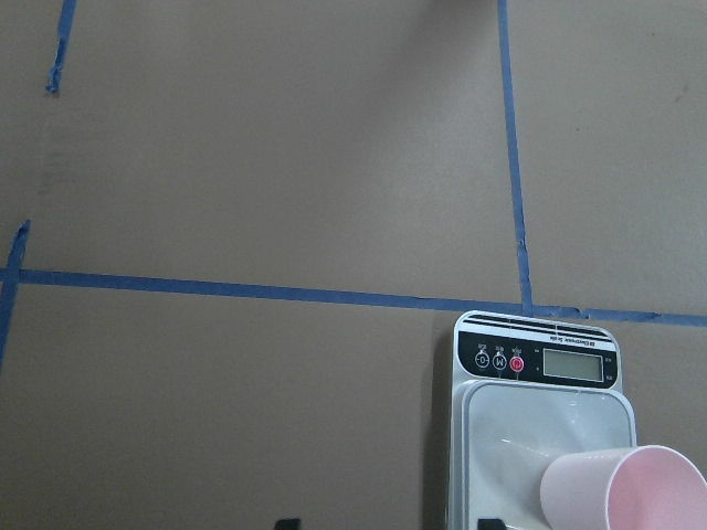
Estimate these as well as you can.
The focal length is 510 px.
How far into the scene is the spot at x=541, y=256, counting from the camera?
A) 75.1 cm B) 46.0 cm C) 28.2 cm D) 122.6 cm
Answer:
B)
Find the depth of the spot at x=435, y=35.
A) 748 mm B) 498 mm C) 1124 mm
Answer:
B)
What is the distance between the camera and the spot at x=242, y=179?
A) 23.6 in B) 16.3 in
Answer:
B)
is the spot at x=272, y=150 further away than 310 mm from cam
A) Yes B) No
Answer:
A)
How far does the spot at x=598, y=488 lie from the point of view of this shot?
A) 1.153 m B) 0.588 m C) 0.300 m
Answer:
C)
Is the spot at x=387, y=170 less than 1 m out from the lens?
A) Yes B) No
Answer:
A)
